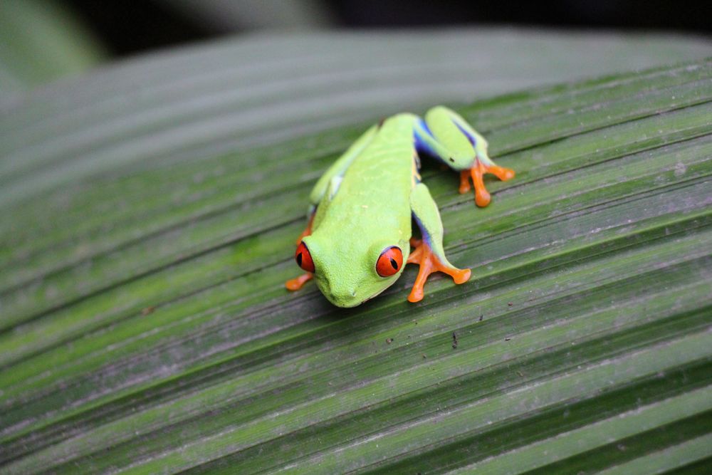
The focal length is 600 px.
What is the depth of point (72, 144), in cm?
16.6
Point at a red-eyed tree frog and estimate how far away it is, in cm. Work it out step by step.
Pixel: (386, 206)
Endpoints: (295, 290), (463, 119)
Apparent size = √((463 − 295)² + (290 − 119)²) = 240 px
Real size ≈ 4.6 cm
Depth = focal length × real size ÷ apparent size = 600 × 4.6 ÷ 240 = 11.5 cm
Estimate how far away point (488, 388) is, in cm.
9.7
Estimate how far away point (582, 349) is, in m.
0.10
